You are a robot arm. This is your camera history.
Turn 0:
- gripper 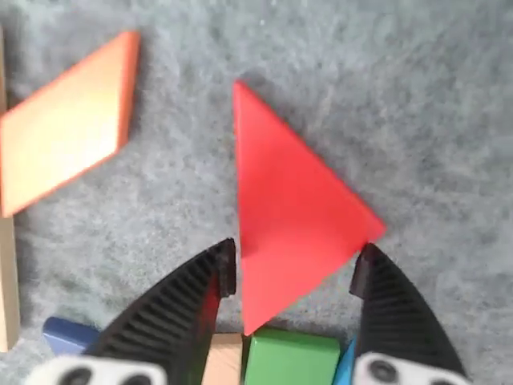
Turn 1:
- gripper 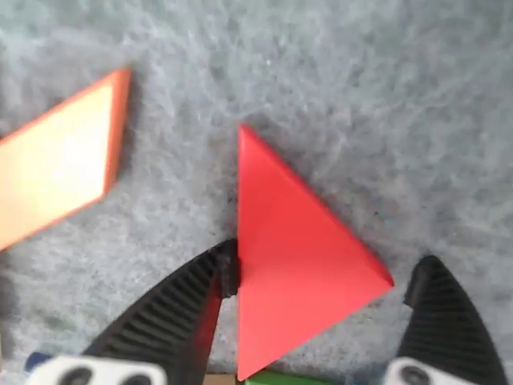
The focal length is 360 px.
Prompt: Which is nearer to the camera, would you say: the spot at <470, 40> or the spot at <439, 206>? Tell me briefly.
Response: The spot at <470, 40>, it seems.

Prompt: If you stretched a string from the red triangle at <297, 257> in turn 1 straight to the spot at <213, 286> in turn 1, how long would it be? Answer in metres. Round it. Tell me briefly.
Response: Roughly 0.03 m in a straight line.

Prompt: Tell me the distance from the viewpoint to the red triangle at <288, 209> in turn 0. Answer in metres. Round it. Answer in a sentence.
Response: It's 0.12 m away.

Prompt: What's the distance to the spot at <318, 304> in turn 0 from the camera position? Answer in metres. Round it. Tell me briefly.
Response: 0.15 m or so.

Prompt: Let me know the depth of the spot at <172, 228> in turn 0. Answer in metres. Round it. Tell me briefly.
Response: Close to 0.13 m.

